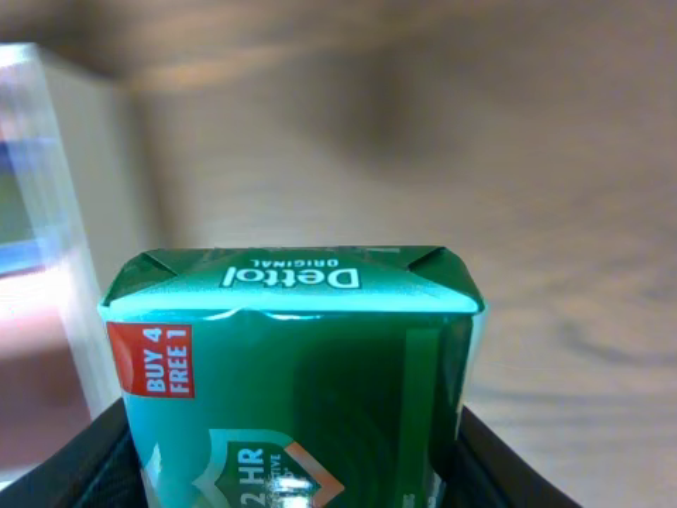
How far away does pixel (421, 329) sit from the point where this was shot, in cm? Around 6.1 centimetres.
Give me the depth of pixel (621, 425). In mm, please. Around 292 millimetres.
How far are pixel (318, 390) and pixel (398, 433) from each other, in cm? Around 1.4 centimetres.
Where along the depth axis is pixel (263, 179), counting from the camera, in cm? Around 27.3 centimetres.
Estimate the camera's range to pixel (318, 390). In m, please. Around 0.064 metres.
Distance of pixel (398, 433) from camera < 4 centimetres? Nope.
